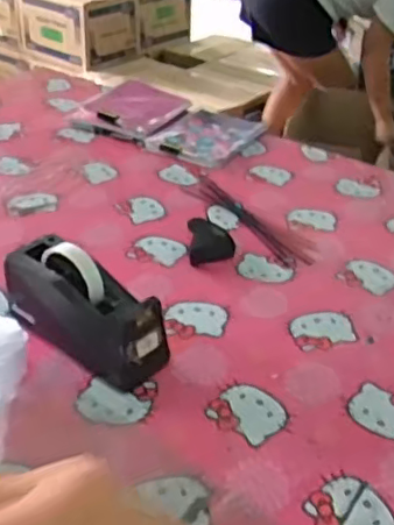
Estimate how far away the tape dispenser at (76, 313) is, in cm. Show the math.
Endpoints: (5, 257), (167, 365)
Actual span ≈ 22.3 cm
Apparent span = √((167 - 5)² + (365 - 257)²) = 195 px
Focal length ≈ 700 px
Depth = focal length · actual span / apparent span = 700 · 22.3 / 195 = 80.1 cm
